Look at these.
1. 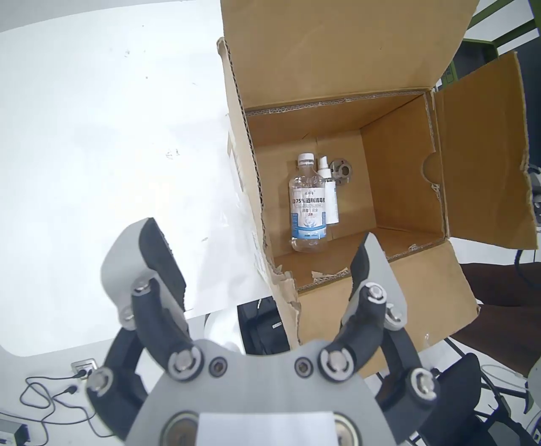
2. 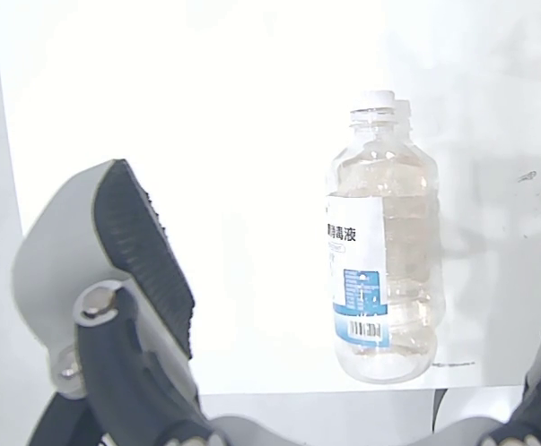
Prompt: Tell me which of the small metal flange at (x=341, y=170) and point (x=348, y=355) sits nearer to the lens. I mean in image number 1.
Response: point (x=348, y=355)

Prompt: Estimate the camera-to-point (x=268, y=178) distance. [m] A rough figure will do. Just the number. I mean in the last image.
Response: 0.34

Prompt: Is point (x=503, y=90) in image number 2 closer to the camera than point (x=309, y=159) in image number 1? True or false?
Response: True

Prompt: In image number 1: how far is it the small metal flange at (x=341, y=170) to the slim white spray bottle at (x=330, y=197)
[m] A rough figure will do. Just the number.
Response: 0.07

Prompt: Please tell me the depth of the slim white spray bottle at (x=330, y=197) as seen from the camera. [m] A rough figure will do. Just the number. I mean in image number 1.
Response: 0.36

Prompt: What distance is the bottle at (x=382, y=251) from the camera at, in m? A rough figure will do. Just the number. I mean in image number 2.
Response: 0.25

